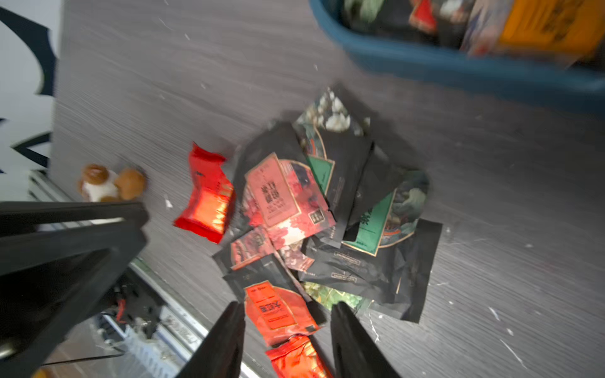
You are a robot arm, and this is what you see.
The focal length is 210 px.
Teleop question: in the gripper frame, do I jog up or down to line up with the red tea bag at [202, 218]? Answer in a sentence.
To aim directly at the red tea bag at [202, 218], the end effector must shift, in its own frame, down.
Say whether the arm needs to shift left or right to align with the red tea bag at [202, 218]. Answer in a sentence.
Relative to my fingers, the red tea bag at [202, 218] is on my left.
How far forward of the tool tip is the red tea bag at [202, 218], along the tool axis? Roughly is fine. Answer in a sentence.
Moving straight along its axis, the tool tip reaches the level of the red tea bag at [202, 218] after 114 mm.
